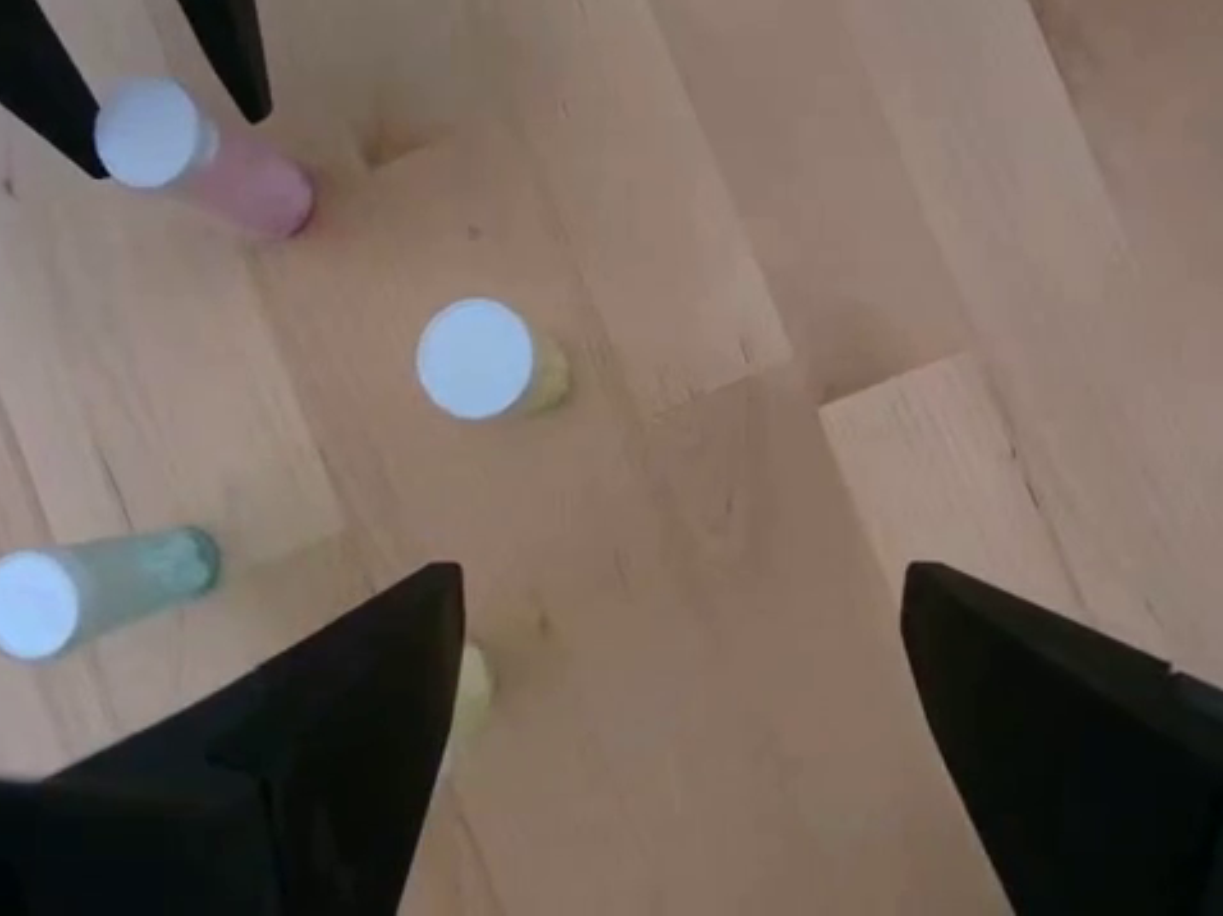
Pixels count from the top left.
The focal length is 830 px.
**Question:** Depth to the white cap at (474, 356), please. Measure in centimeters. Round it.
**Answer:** Approximately 18 cm.

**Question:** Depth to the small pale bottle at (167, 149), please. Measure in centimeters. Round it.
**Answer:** Approximately 19 cm.

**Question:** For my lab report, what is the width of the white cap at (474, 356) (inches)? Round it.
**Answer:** Approximately 1 in.

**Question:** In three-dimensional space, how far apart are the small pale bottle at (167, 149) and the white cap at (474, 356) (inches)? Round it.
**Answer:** Approximately 3 in.

